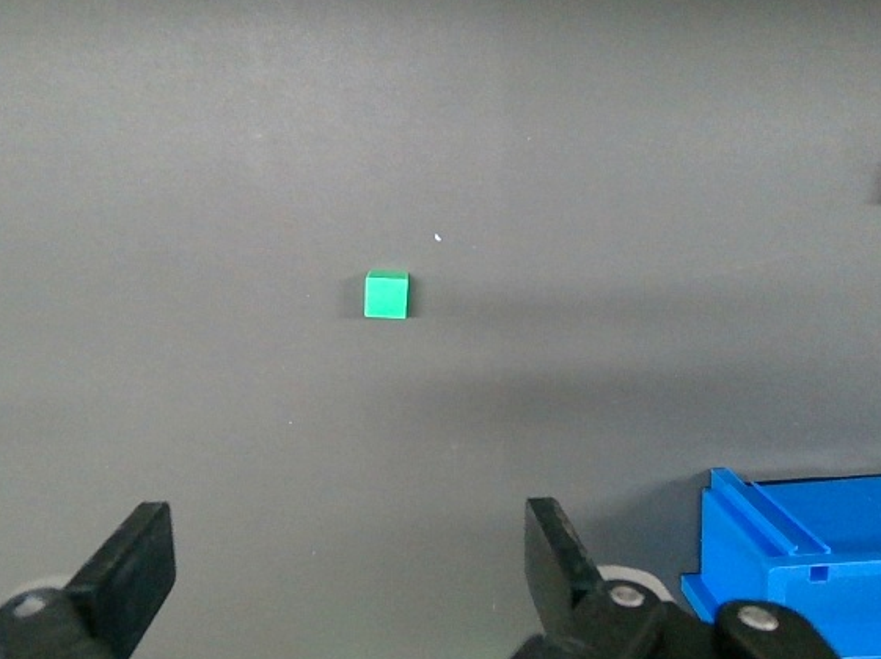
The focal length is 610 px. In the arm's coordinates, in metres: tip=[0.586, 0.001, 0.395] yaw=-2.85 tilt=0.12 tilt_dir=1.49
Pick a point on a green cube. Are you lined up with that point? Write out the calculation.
Green cube: pixel (385, 295)
Spot straight below the gripper: (395, 299)
Offset right in the image: about -0.009 m
Offset up in the image: about 0.004 m
Image right, in the arm's axes = (cos(yaw), sin(yaw)) = (cos(-2.85), sin(-2.85)) = (-0.958, -0.287)
Image up, in the arm's axes = (-sin(yaw), cos(yaw)) = (0.287, -0.958)
Move = offset right * image right + offset up * image up = -0.009 * (-0.958, -0.287) + 0.004 * (0.287, -0.958) = (0.010, -0.001) m
Target = tip + move = (0.586, 0.001) + (0.010, -0.001) = (0.596, 0.000) m
Length of the move = sqrt(0.010^2 + (-0.001)^2) = 0.010 m
Lined up (within 0.02 m)? 0.010 < 0.02, so yes
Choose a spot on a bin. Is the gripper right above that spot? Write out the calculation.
Bin: pixel (793, 557)
Spot straight below the gripper: (395, 299)
Offset right in the image: about 0.297 m
Offset up in the image: about -0.183 m
Image right, in the arm's axes = (cos(yaw), sin(yaw)) = (cos(-2.85), sin(-2.85)) = (-0.958, -0.287)
Image up, in the arm's axes = (-sin(yaw), cos(yaw)) = (0.287, -0.958)
Move = offset right * image right + offset up * image up = 0.297 * (-0.958, -0.287) + (-0.183) * (0.287, -0.958) = (-0.337, 0.090) m
Target = tip + move = (0.586, 0.001) + (-0.337, 0.090) = (0.249, 0.091) m
Length of the move = sqrt((-0.337)^2 + 0.090^2) = 0.349 m
Lined up (within 0.02 m)? 0.349 >= 0.02, so no
